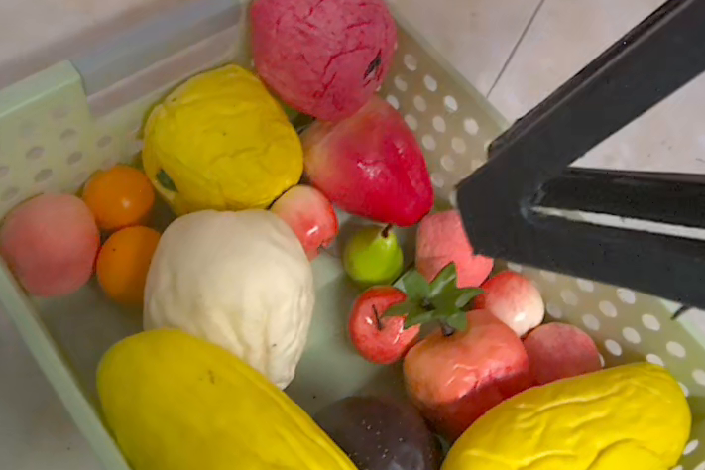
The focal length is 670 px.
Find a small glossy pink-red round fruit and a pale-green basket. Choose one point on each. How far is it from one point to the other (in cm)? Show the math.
Small glossy pink-red round fruit: pixel (47, 234), depth ≈ 28.4 cm
Pale-green basket: pixel (40, 135), depth ≈ 27.7 cm
Gap in the image plane ≈ 3.9 cm
Depth gap = 28.4 − 27.7 = 0.7 cm
Distance = √(gap in the image plane² + depth gap²) = √(3.9² + 0.7²) = 4.0 cm
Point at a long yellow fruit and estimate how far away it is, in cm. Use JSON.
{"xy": [589, 436], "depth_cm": 25.4}
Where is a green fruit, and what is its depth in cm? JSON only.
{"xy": [371, 247], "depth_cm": 33.2}
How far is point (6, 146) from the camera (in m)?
0.268
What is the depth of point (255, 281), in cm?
26.7
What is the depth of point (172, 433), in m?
0.213
